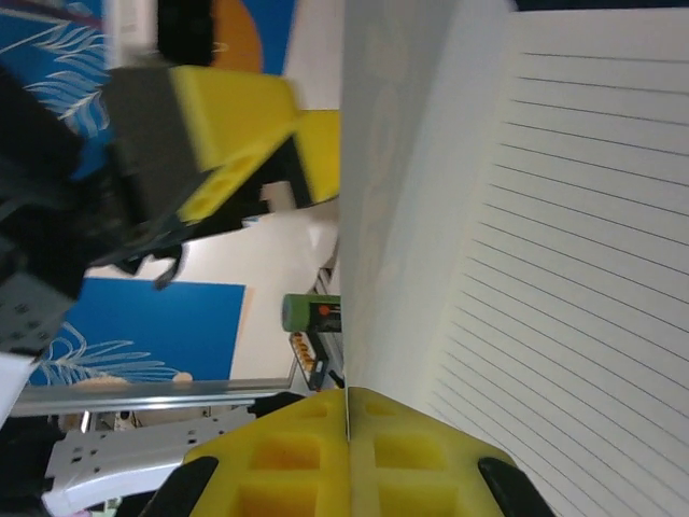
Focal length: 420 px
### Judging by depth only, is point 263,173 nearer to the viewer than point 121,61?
no

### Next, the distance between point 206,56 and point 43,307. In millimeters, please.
176

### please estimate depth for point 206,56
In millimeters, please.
225

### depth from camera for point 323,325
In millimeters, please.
539

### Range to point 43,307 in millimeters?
251

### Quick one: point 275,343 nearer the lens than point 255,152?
no

